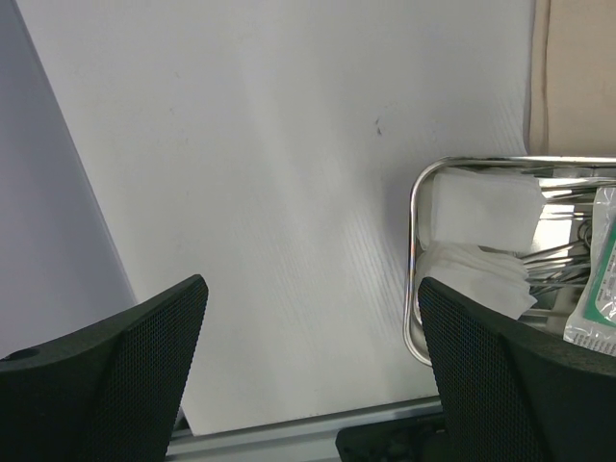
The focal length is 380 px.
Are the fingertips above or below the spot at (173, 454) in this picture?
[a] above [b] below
[a] above
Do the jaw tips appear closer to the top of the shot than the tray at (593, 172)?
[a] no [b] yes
[a] no
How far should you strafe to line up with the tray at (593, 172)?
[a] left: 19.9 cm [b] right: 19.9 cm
[b] right: 19.9 cm
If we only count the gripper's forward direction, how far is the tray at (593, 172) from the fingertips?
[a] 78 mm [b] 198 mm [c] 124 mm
[c] 124 mm
